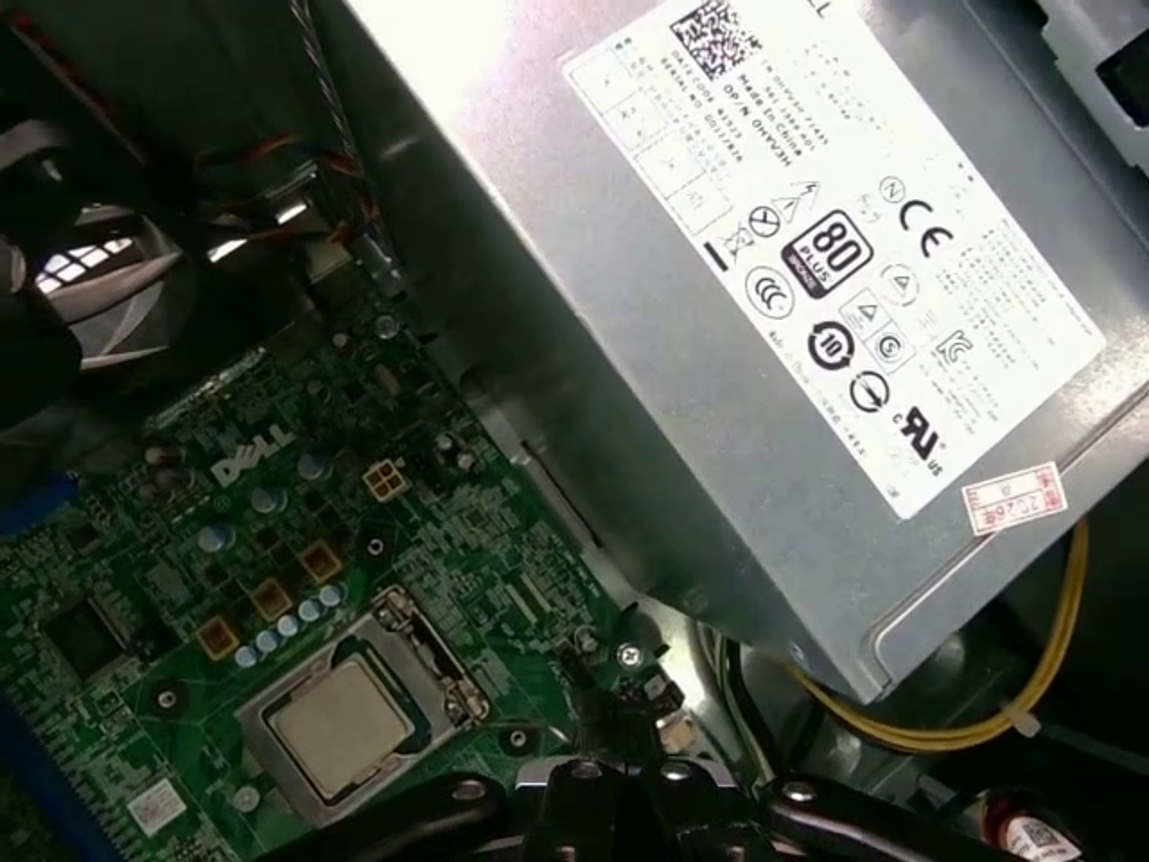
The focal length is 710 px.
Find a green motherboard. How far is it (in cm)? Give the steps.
Pixel: (313, 564)
Opposite edges: (70, 782), (515, 469)
Size in pixels = sqrt((515 - 70)^2 + (782 - 469)^2) = 544 px
Physical size ≈ 16.1 cm
Distance = focal length * physical size / size in pixels = 710 * 16.1 / 544 = 21.0 cm
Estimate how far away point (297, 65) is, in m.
0.145
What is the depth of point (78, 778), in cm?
20.8
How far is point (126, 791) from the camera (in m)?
0.210
